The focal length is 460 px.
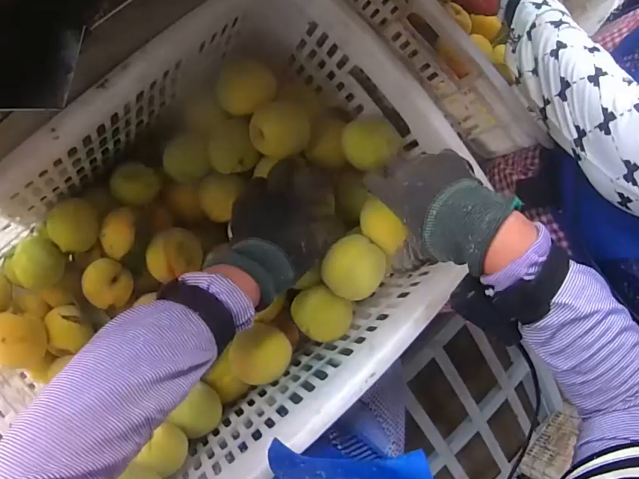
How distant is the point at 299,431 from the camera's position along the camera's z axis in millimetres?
360

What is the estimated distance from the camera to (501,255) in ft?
1.00

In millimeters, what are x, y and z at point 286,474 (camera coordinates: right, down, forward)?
(-16, 164, 292)

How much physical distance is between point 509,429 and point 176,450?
5.101 feet

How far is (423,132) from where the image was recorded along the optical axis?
17.74 inches

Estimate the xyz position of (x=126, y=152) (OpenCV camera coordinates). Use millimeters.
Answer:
(-225, -105, 499)

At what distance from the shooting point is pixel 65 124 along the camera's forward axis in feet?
1.00

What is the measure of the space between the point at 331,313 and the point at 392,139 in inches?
7.34

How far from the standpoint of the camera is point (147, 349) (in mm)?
274

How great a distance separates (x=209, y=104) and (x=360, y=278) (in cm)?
25.7

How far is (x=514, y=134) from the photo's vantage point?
1.679 ft

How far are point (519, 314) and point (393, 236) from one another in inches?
6.44

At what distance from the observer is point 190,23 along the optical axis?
0.36 meters

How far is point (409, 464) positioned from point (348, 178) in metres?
0.31

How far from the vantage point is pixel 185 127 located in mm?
503

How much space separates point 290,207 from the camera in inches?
16.61

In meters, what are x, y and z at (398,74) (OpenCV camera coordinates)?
(0.085, -0.160, 0.430)

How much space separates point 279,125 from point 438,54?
0.22 m
